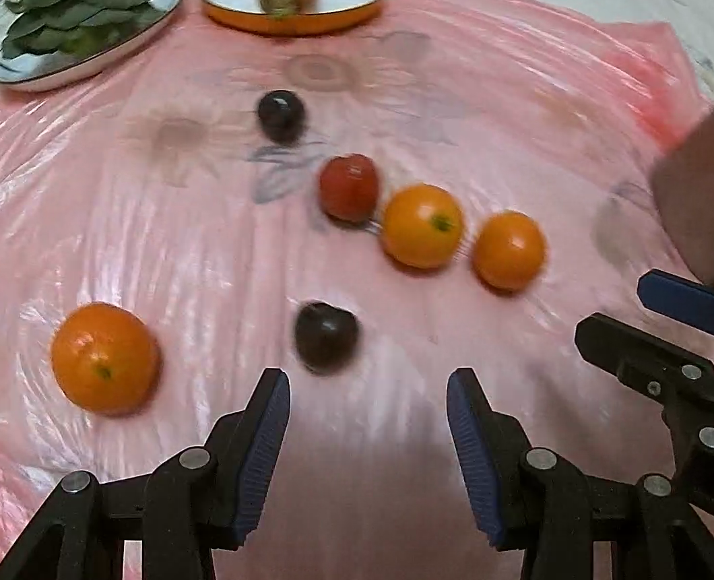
### Does the gap between the lens and the spot at pixel (204, 348) exceed 27 centimetres? Yes or no?
no

### what is distance of the spot at pixel (120, 384) to the camera
roughly 13.3 centimetres

### what depth is the spot at pixel (234, 514) at
roughly 6.4 centimetres

### Roughly how far is the spot at pixel (358, 539) from the spot at pixel (698, 217) in the actual scene?
roughly 30.6 centimetres

### Is distance camera to the spot at pixel (698, 217) smaller than 10 centimetres? Yes or no?
no

### Give me the depth of the spot at pixel (358, 539).
roughly 14.0 centimetres

### If you measured straight from the spot at pixel (204, 348) to the spot at pixel (234, 514) with a ruler, what would you get?
roughly 11.0 centimetres

### Depth estimate for the spot at pixel (240, 108), please.
roughly 22.1 centimetres

